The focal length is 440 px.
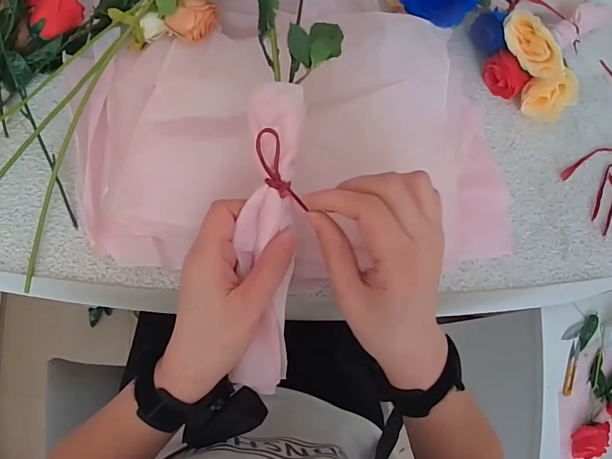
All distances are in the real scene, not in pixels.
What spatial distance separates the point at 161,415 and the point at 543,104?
0.445 m

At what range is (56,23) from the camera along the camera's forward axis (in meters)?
0.331

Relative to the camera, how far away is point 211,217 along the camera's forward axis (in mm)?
285

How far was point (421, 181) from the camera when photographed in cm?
26.5

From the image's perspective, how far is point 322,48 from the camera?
294 mm

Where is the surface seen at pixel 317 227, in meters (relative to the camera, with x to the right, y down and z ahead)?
(0.007, -0.001, 0.276)

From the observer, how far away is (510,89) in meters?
0.397

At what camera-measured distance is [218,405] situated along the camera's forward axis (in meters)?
0.301

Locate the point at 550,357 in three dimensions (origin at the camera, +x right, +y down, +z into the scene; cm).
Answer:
(46.0, 24.7, 69.7)

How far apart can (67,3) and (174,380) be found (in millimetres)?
354

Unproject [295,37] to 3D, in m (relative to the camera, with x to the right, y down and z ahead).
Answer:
(-0.004, -0.132, 0.283)

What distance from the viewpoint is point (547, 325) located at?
2.322ft

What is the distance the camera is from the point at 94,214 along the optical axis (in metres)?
0.311

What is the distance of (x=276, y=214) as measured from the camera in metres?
0.290
